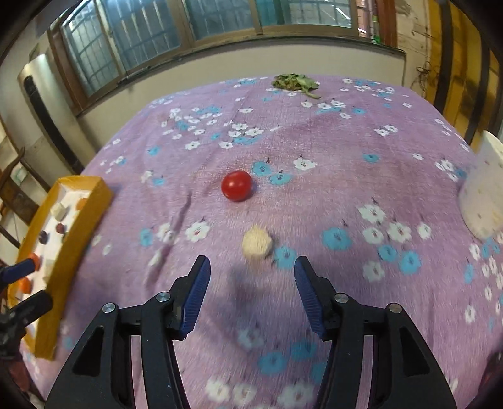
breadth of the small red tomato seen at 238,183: 3.0 cm
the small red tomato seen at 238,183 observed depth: 18.3 cm
